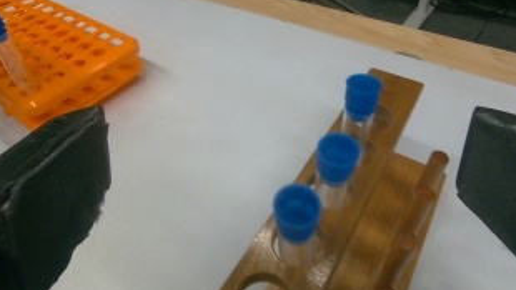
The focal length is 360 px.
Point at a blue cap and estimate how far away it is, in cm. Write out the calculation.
Location: (297, 200)
Opposite edges: (297, 184), (297, 242)
Span in pixels = 242 - 184 = 58 px
Actual span: about 1.9 cm
Distance from the camera = focal length * actual span / span in pixels = 360 * 1.9 / 58 = 11.8 cm
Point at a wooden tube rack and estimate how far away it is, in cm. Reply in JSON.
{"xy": [370, 239], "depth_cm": 22.6}
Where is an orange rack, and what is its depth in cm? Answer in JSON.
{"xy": [80, 55], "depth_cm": 34.8}
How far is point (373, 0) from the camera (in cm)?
182.3
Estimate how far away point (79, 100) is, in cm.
33.7
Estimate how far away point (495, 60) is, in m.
0.410
